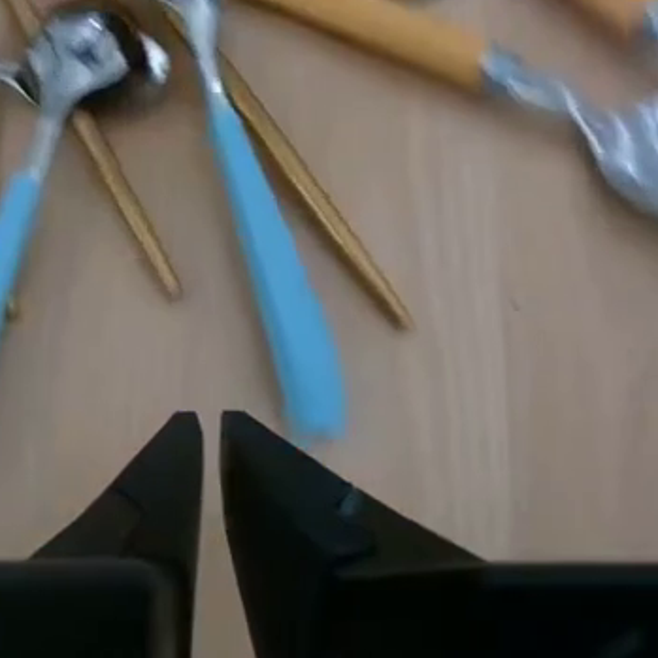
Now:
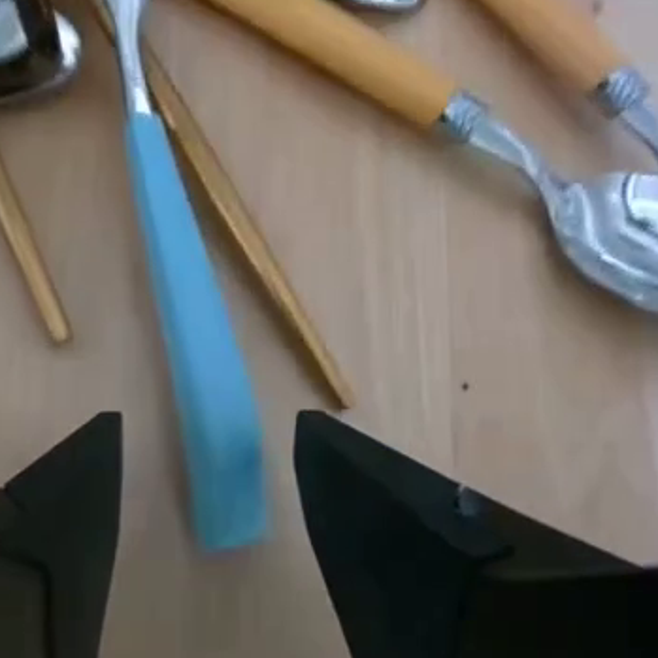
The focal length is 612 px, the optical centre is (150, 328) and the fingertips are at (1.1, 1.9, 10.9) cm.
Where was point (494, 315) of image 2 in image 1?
[541, 242]
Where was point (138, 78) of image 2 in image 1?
[216, 81]
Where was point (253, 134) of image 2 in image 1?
[315, 112]
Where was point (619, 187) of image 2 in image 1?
[652, 117]
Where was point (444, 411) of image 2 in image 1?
[496, 331]
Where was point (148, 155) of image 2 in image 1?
[228, 145]
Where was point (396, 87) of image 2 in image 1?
[436, 54]
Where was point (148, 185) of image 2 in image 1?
[231, 167]
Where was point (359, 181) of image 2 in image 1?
[411, 138]
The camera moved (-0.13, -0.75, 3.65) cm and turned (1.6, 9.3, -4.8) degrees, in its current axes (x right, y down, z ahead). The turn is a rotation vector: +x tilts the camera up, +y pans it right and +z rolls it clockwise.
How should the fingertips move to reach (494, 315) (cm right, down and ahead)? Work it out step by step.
In image 1: (541, 242)
Lens distortion: small
Corrected for the turn = (541, 242) rotated by (-1.6, -9.3, 4.8) degrees = (417, 292)
Shift in x = 417 - 494 = -77 px
Pixels from centre = 417 - 150 = 267 px
Depth = (focal length · move right - pixels from centre · move ahead) / shift = (612 · (-0.13) - 267 · 3.65) / (-77) = (-79.56 - 974.55) / (-77) = -1054.11 / (-77) = 13.7 cm
Right of the camera = (x - centre x) · depth / focal length = (494 - 150) · 13.7 / 612 = 7.7 cm
Down from the camera = (y - centre y) · depth / focal length = (315 - 328) · 13.7 / 612 = -0.3 cm
From the fingertips = (right, down, depth) - fingertips = (7.7, -0.3, 13.7) - (1.1, 1.9, 10.9) = (6.6, -2.2, 2.8) cm
Is that point where the fingertips would close? no
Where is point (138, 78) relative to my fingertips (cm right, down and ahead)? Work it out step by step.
In image 1: (216, 81)
Lens distortion: small
Corrected for the turn = (216, 81) rotated by (-1.6, -9.3, 4.8) degrees = (136, 104)
Shift in y = 104 - 78 = 26 px
Pixels from centre = 104 - 328 = -224 px
Depth = (focal length · move down - pixels from centre · move ahead) / shift = (612 · (-0.75) - (-224) · 3.65) / 26 = (-459 - (-817.6)) / 26 = 358.6 / 26 = 13.8 cm
Right of the camera = (x - centre x) · depth / focal length = (138 - 150) · 13.8 / 612 = -0.3 cm
Down from the camera = (y - centre y) · depth / focal length = (78 - 328) · 13.8 / 612 = -5.6 cm
From the fingertips = (right, down, depth) - fingertips = (-0.3, -5.6, 13.8) - (1.1, 1.9, 10.9) = (-1.4, -7.5, 2.9) cm
Is that point where the fingertips would close? no
